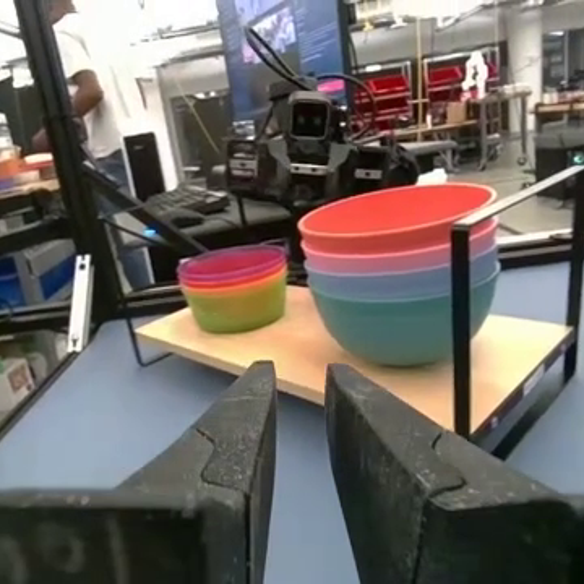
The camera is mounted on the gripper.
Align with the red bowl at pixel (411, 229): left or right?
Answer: right
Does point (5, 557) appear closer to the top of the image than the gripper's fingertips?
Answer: no
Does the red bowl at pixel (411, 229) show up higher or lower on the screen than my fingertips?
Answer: higher
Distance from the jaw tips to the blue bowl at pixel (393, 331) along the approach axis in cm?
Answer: ~24.2 centimeters
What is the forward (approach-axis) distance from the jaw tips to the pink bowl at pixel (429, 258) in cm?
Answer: ~23.2 centimeters
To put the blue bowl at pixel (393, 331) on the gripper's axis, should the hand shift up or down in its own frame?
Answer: down
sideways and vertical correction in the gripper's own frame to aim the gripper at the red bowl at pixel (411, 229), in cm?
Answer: right by 9.1 centimeters; down by 2.2 centimeters
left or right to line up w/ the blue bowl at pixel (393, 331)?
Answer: right
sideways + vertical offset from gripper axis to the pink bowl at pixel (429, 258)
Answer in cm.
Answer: right by 10.4 centimeters; down by 4.1 centimeters
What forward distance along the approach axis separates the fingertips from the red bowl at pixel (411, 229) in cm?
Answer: ~23.4 centimeters
